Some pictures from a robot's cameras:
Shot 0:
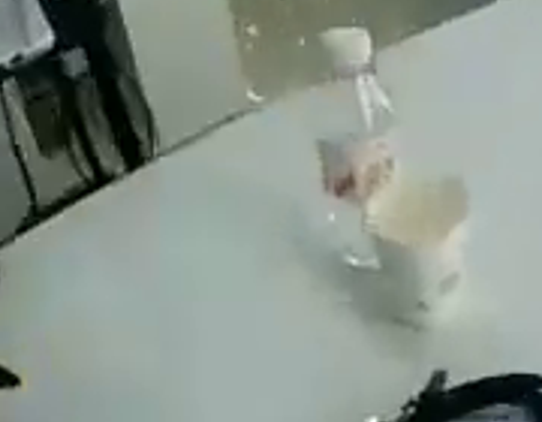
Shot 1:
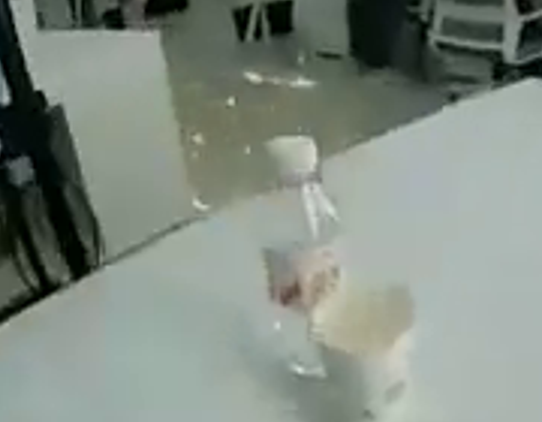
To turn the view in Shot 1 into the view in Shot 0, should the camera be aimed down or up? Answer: down
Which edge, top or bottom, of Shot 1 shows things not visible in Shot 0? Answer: top
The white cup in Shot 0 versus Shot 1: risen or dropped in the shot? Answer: risen
